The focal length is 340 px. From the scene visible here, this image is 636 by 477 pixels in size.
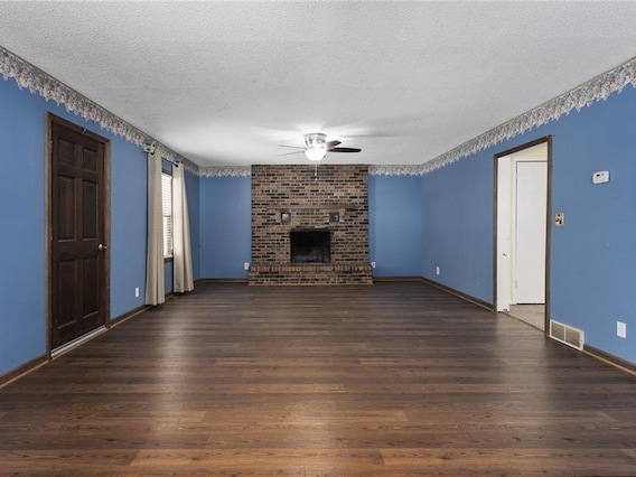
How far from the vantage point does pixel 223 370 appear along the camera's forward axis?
2608mm

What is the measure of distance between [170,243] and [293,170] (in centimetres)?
282

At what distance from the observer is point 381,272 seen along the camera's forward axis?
24.0ft

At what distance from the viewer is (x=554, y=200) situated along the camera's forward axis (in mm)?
3522

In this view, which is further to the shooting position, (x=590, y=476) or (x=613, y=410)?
(x=613, y=410)

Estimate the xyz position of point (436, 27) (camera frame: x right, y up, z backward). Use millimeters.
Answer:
(749, 1348, -2195)

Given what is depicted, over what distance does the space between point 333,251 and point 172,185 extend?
3336mm

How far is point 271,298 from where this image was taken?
5.44m

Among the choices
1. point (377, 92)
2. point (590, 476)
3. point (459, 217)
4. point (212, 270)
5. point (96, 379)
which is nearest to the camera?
point (590, 476)

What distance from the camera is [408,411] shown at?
205cm

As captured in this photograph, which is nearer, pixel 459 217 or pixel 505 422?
pixel 505 422

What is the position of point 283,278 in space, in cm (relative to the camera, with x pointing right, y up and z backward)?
(-71, -80, -684)

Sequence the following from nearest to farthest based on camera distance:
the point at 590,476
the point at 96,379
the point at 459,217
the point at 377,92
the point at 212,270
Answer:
the point at 590,476, the point at 96,379, the point at 377,92, the point at 459,217, the point at 212,270

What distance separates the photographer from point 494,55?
8.43 feet

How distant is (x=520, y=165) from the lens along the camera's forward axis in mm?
4820

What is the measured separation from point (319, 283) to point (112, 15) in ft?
18.1

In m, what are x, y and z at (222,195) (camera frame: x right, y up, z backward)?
(-2.03, 0.91, -7.04)

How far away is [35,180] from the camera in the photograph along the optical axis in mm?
2645

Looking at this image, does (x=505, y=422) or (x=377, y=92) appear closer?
(x=505, y=422)

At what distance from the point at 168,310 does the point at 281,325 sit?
5.76 feet

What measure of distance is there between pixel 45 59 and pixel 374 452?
3485mm

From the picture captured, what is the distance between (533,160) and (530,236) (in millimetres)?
1062

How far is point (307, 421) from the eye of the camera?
1922 millimetres
